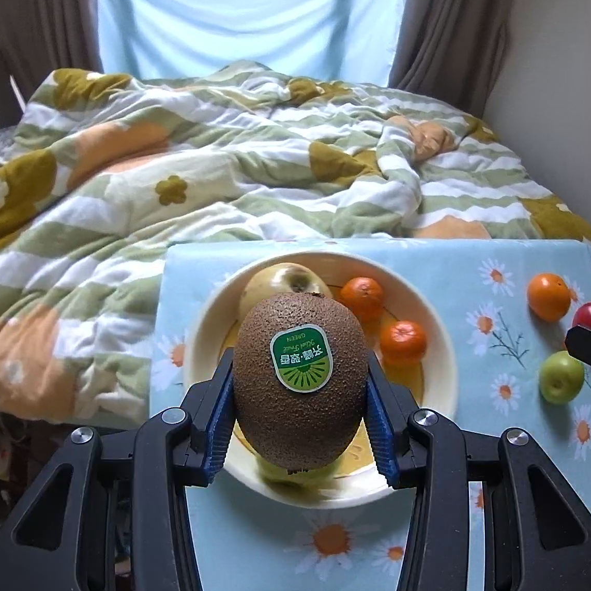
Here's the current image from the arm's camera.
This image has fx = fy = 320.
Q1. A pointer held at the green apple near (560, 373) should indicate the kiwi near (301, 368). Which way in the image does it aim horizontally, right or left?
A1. left

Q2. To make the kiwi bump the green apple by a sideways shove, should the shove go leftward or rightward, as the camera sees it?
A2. rightward

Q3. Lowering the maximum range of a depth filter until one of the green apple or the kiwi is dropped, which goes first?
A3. the green apple

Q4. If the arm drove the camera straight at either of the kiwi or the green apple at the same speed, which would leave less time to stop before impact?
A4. the kiwi

